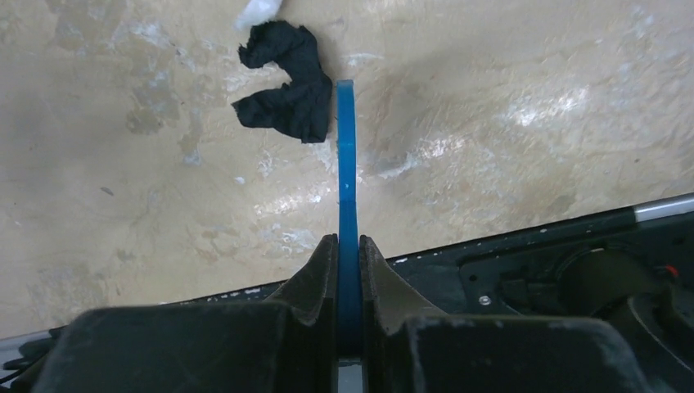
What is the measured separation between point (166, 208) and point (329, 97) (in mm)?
203

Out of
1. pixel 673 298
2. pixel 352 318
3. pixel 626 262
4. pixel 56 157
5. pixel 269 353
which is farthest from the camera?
pixel 56 157

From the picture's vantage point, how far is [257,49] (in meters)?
0.246

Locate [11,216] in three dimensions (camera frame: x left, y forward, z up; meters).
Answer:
(0.385, 0.394, -0.017)

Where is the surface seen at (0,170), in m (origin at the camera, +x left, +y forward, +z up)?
(0.369, 0.368, 0.032)

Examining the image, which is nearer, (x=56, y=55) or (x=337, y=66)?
(x=337, y=66)

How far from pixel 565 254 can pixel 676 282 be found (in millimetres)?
77

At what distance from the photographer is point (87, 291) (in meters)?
0.424

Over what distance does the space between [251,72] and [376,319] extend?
247mm

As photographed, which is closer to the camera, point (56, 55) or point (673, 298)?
point (673, 298)

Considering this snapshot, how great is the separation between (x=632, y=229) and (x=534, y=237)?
0.213ft

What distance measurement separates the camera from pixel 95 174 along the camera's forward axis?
13.54 inches

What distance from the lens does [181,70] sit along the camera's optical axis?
280 millimetres

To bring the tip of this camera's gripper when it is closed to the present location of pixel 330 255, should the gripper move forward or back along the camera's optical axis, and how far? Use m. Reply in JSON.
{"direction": "back", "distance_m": 0.027}

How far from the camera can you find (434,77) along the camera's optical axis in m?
0.245

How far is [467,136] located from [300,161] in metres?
0.132

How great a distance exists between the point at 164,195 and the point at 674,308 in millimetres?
385

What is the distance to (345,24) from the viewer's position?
0.242 m

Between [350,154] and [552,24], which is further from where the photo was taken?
[552,24]

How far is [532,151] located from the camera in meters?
0.252

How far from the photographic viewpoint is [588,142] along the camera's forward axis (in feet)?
0.793

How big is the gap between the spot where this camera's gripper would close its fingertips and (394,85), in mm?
154

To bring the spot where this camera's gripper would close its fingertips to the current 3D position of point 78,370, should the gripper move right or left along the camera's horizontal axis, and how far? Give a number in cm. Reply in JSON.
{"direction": "left", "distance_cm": 2.2}

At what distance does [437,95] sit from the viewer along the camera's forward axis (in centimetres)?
24.9

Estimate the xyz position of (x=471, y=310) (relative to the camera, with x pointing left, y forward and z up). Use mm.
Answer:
(-101, 302, -93)

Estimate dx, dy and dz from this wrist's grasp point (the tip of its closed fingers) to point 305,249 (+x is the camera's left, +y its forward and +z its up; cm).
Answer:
(4.3, 18.2, -1.8)

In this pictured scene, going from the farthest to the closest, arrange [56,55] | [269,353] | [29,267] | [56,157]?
[29,267], [56,157], [56,55], [269,353]
